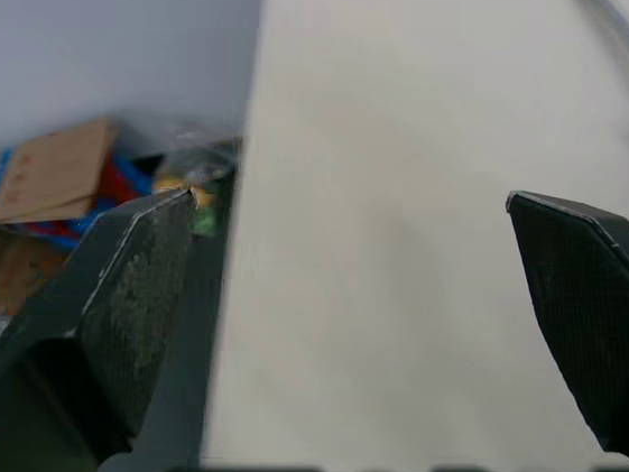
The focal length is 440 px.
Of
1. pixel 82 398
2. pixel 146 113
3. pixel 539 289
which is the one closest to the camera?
pixel 82 398

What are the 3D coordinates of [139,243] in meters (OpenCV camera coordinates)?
(-0.027, 0.001, 0.071)

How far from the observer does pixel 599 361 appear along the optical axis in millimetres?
68

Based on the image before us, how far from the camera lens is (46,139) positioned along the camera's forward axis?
0.97 meters

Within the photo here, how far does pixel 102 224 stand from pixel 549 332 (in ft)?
0.27

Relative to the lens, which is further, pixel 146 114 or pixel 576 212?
pixel 146 114

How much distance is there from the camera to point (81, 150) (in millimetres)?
907

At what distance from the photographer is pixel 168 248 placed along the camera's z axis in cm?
8.4

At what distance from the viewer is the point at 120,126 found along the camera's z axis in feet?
3.00

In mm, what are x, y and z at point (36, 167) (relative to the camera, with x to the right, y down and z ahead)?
(-584, -144, 941)

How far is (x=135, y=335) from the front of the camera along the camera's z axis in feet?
0.23

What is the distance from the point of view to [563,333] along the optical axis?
3.05 inches

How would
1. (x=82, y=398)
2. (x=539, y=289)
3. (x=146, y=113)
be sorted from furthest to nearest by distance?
(x=146, y=113) > (x=539, y=289) > (x=82, y=398)

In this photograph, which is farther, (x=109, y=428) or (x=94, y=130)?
(x=94, y=130)

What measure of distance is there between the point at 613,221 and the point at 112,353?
0.264ft

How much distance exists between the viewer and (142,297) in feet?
0.24

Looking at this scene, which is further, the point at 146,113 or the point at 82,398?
the point at 146,113

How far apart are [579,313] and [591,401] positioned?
0.01m

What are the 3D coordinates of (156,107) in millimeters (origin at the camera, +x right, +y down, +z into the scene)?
(-310, -254, 873)

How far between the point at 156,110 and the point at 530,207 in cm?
89.8

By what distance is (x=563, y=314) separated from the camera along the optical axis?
78 millimetres
